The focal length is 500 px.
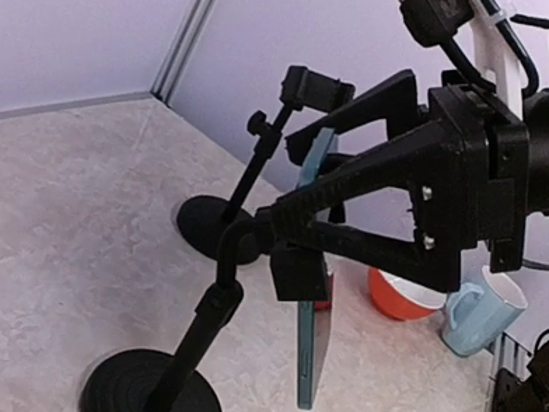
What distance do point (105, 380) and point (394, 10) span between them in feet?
2.092

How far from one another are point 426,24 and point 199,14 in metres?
0.733

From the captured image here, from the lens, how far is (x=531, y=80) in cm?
18.1

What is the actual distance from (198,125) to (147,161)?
266 millimetres

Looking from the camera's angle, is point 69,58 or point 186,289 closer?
point 186,289

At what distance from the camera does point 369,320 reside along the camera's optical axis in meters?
0.603

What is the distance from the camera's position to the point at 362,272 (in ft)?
2.274

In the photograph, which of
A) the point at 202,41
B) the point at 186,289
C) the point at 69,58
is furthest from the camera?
the point at 202,41

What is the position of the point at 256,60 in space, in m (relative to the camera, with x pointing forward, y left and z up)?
(0.824, 0.030, 0.248)

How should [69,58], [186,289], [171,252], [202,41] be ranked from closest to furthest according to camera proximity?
1. [186,289]
2. [171,252]
3. [69,58]
4. [202,41]

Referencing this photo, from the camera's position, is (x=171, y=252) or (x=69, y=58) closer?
(x=171, y=252)

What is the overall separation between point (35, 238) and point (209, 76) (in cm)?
51.8

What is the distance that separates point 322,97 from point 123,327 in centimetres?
29.2

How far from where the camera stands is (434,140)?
0.556ft

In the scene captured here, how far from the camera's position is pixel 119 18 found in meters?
0.700

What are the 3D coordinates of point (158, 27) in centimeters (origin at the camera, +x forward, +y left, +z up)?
(79.6, 19.7, 30.6)

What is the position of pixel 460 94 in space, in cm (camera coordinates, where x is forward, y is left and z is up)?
(20.1, -8.0, 4.8)

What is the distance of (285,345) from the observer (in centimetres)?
49.6

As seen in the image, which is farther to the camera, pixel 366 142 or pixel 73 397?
pixel 366 142

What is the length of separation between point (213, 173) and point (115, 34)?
0.271 m

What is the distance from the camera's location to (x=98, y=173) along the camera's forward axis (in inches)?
22.97

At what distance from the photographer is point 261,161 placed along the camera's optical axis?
0.553m

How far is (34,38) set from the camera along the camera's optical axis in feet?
1.908
